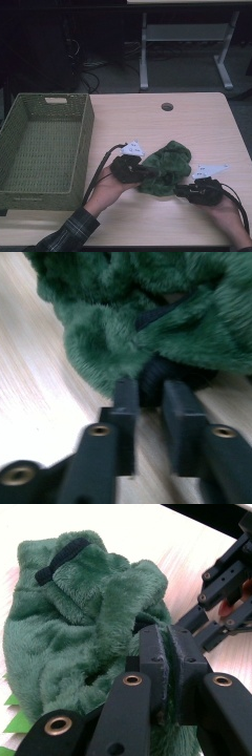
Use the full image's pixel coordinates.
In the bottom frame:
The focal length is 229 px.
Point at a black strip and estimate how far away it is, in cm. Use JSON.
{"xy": [62, 560], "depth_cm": 17.9}
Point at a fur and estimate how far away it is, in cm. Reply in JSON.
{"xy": [130, 603], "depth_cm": 15.0}
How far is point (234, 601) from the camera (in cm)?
23.1
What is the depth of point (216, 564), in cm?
21.4
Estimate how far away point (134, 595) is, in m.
0.153
